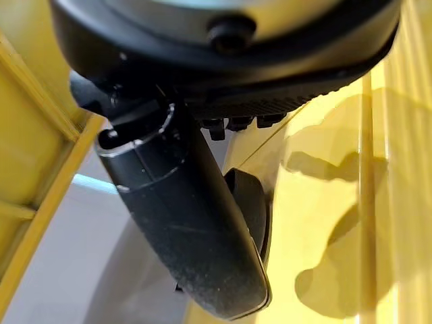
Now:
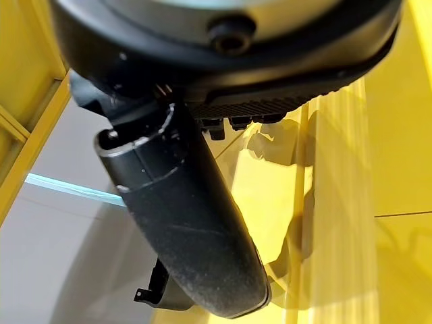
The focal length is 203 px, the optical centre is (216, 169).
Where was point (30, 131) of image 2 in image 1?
[81, 132]
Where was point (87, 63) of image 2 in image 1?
on the gripper
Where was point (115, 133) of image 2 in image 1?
on the gripper
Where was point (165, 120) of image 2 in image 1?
on the gripper
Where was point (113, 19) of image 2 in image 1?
on the gripper
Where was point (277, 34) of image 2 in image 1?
on the gripper
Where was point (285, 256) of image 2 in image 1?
[341, 229]
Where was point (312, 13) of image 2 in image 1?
on the gripper
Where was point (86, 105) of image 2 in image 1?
on the gripper
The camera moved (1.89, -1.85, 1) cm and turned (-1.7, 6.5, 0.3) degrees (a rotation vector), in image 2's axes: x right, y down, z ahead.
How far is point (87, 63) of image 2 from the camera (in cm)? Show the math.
Same point in image 1: it moves with the camera, so can't triangulate
Depth by eye ≈ 5.0 cm
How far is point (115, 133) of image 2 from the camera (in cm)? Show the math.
Same point in image 1: it moves with the camera, so can't triangulate
Depth by eye ≈ 5.9 cm
